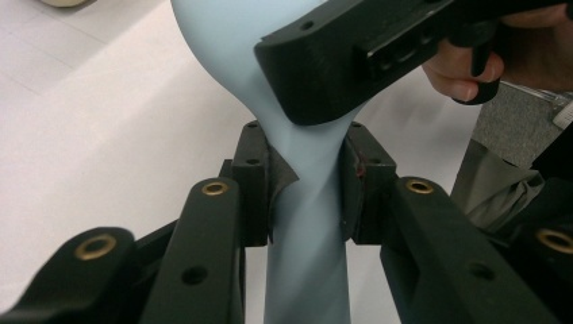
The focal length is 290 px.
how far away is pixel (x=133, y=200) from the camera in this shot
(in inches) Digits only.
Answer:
6.7
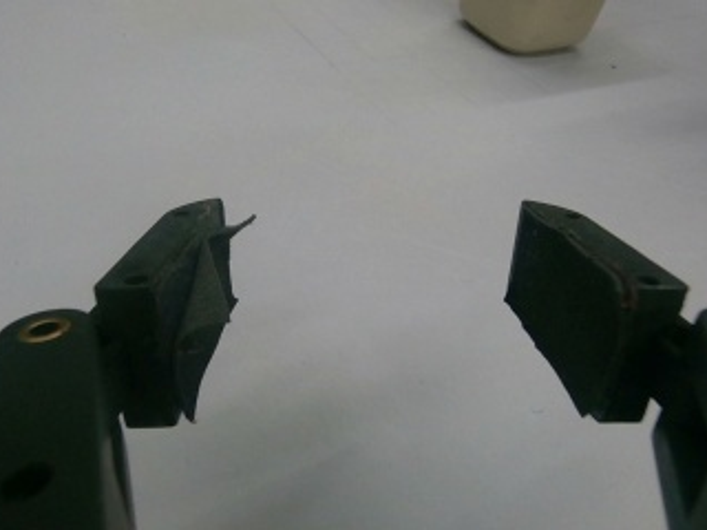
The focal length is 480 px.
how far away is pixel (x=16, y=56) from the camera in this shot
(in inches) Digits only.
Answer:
10.1
